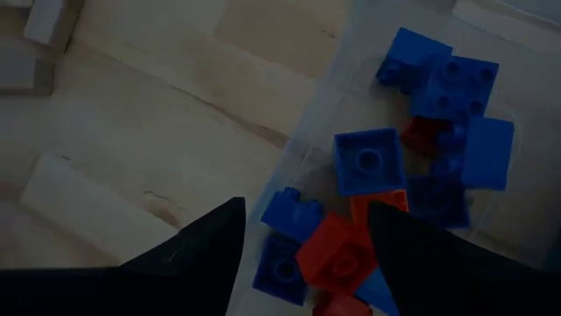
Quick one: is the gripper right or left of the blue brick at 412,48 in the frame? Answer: left
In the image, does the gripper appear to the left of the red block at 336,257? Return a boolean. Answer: true
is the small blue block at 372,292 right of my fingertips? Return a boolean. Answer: true
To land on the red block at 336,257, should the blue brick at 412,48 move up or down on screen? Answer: down
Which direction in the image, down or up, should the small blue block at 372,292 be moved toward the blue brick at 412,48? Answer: up
